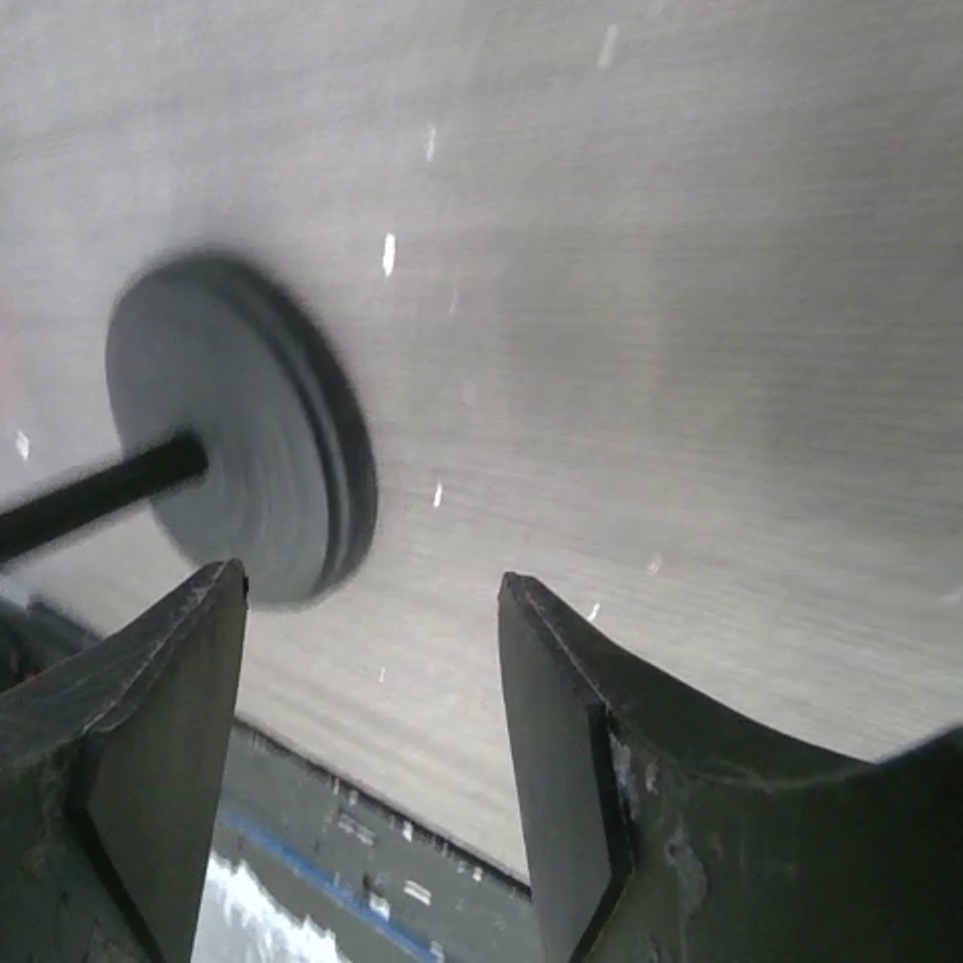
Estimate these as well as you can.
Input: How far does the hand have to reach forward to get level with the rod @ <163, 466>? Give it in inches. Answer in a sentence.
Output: The approach-axis offset between the TCP and the rod @ <163, 466> is 3.3 inches.
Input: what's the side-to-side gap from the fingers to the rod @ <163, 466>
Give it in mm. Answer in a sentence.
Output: Lining my fingers up with the rod @ <163, 466> takes a sideways move of 62 millimetres to the left.
